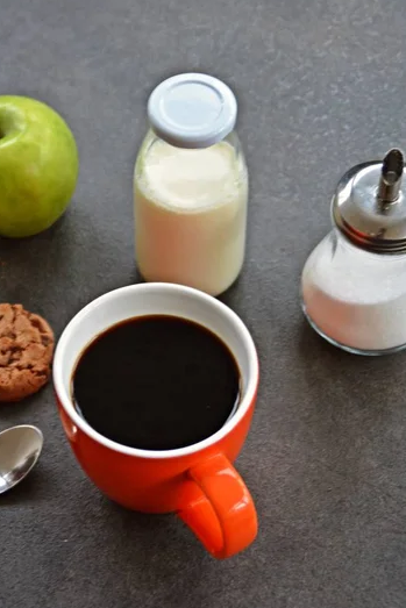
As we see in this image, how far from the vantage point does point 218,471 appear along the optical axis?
1.91 ft

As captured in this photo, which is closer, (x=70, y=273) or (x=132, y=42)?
(x=70, y=273)

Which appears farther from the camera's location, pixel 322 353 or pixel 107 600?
pixel 322 353

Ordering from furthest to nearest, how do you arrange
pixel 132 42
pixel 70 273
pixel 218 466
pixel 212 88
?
pixel 132 42 > pixel 70 273 > pixel 212 88 > pixel 218 466

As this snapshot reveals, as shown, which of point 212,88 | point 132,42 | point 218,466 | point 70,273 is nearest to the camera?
point 218,466

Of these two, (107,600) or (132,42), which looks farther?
(132,42)

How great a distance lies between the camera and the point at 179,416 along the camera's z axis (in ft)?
2.10

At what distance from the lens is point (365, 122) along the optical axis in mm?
920

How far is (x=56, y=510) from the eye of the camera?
0.69 m

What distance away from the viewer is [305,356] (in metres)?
0.78

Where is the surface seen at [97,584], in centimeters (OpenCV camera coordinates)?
(-8, 20, 66)

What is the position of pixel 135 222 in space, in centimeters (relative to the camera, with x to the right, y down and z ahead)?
(-6, -7, 79)

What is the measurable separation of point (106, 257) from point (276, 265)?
0.16 metres

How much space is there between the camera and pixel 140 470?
0.59m

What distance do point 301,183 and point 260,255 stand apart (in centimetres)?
9

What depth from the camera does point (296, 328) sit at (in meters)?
0.79

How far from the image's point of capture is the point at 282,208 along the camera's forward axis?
862 mm

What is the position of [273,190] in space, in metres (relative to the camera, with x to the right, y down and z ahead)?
(0.07, -0.11, 0.87)

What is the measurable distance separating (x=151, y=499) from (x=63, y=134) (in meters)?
0.36

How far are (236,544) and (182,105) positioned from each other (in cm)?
33

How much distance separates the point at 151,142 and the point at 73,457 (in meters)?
0.27

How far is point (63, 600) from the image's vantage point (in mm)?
650

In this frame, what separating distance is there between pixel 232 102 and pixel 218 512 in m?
0.31
